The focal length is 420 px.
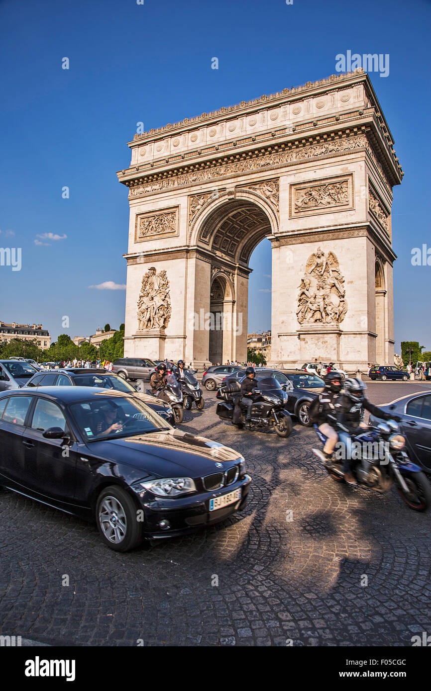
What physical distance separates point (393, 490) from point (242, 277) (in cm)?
3013

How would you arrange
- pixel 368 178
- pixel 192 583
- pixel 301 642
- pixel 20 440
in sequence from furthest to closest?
pixel 368 178 > pixel 20 440 > pixel 192 583 > pixel 301 642

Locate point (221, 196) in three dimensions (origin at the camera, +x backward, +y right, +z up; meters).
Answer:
(-28.53, 0.43, 10.20)

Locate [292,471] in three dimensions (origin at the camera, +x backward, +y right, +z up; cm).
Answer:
(-620, 115, -188)

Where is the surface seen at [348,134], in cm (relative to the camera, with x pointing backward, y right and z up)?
(-2386, 759, 1209)

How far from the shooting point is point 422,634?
249cm

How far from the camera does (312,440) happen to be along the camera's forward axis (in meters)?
8.64

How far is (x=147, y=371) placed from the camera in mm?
23641

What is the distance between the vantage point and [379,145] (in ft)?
83.3

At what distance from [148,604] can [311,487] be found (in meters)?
3.17

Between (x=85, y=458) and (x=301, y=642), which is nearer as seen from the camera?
(x=301, y=642)

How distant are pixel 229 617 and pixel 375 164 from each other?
28.3m

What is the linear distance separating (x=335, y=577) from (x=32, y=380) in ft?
27.2

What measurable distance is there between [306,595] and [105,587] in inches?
55.6

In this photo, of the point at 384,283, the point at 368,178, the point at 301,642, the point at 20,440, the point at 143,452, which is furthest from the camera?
the point at 384,283

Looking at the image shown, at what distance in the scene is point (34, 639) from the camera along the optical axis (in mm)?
2395

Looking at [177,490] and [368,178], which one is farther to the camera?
[368,178]

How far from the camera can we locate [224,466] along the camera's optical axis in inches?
151

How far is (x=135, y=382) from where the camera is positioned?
23.8m

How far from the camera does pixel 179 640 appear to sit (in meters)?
2.39

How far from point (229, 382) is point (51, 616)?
27.3ft

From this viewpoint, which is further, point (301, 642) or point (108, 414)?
point (108, 414)

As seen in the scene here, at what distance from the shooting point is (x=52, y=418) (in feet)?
14.2
